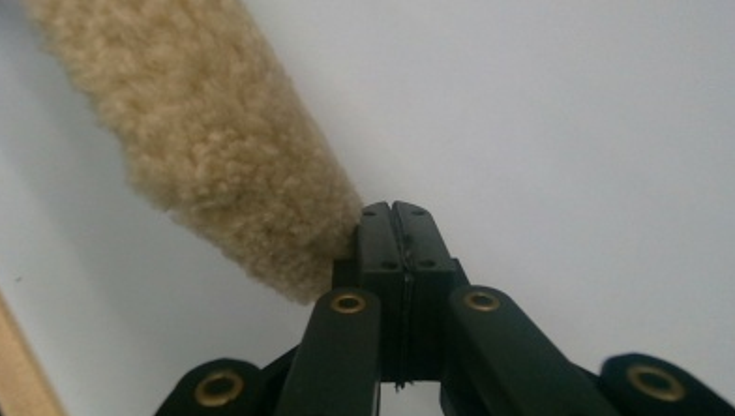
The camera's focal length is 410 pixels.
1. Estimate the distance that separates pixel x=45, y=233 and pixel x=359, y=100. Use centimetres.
~15.3 cm
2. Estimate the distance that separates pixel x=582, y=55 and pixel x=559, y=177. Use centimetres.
~9.8 cm
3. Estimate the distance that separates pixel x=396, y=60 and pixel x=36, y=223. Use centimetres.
~19.0 cm
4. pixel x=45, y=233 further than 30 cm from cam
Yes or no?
no
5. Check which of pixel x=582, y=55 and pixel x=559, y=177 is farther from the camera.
pixel x=582, y=55
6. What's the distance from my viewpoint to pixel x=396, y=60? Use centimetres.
~23.1 cm
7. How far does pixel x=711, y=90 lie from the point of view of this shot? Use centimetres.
~24.6 cm
